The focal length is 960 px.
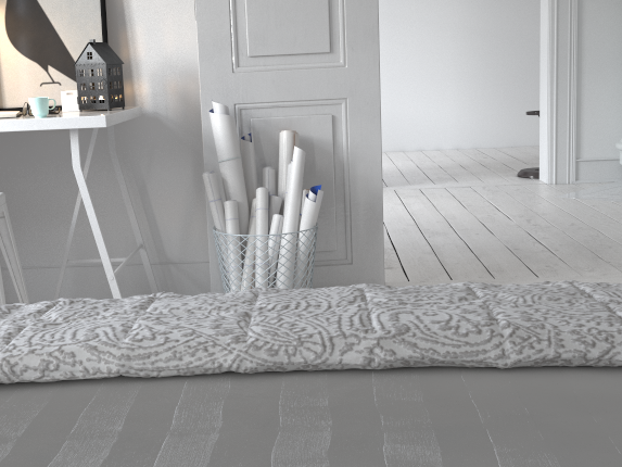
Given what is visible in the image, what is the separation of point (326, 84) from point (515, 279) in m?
1.14

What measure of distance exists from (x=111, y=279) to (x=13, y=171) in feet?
2.85

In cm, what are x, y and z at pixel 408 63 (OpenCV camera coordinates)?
(93, -163, 936)

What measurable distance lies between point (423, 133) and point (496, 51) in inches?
40.2

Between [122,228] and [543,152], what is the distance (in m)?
3.93

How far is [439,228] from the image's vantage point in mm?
5221

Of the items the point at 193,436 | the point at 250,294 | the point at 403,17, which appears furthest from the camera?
the point at 403,17

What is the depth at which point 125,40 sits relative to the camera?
362 cm

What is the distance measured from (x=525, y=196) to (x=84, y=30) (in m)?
3.54

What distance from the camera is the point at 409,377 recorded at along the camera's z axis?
1087 millimetres

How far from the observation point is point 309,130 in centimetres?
358

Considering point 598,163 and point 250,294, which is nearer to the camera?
point 250,294

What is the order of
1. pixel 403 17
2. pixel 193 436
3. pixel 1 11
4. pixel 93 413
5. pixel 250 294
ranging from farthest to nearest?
pixel 403 17 > pixel 1 11 > pixel 250 294 > pixel 93 413 > pixel 193 436

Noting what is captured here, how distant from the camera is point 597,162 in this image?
6.73 m

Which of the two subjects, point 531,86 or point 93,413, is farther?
point 531,86

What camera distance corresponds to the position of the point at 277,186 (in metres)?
3.60

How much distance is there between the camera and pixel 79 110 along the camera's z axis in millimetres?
3359

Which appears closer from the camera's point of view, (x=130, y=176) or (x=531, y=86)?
(x=130, y=176)

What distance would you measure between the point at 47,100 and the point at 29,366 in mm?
2106

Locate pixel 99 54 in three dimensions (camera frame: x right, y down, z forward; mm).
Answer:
(-733, -619, 3295)

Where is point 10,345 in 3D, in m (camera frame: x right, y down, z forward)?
(-0.36, 0.13, 1.13)

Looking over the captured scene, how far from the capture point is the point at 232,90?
351 cm

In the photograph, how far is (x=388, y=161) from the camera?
867 centimetres
